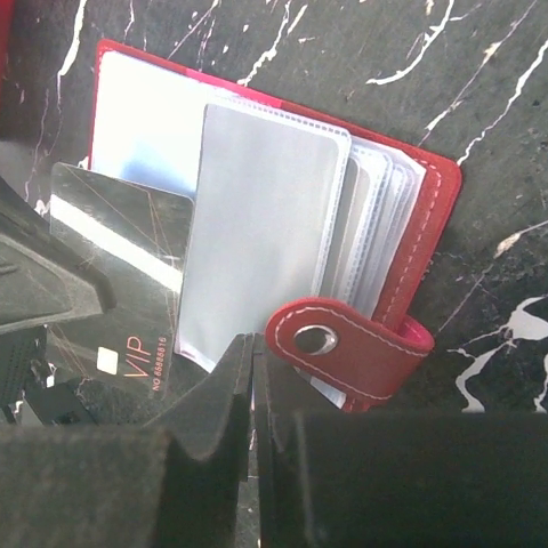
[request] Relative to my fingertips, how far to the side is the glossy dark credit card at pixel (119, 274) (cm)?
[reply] 4.9 cm to the left or so.
